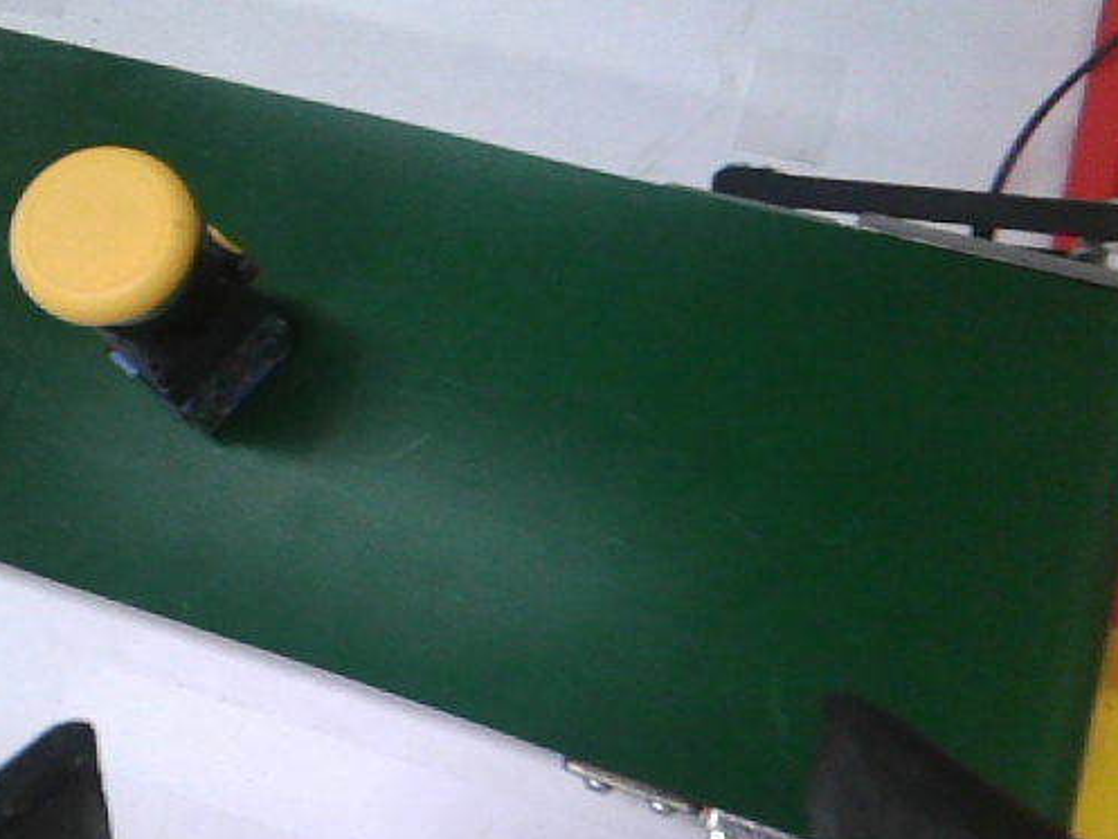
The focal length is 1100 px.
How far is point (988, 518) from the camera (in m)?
0.266
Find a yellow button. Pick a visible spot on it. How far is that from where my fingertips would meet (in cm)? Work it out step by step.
Where the fingertips would meet: at (477, 797), depth ≈ 11.7 cm
Yellow button: at (104, 226), depth ≈ 20.5 cm
Ahead = object depth - fingertip depth = 20.5 - 11.7 = 8.8 cm
Right of the fingertips ≈ -6.6 cm
Down from the fingertips ≈ -8.1 cm
Straight-line distance = √(ahead² + right² + down²) = √(8.8² + (-6.6)² + (-8.1)²) = 13.7 cm
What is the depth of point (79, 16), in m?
0.411
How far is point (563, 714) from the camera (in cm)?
26.5
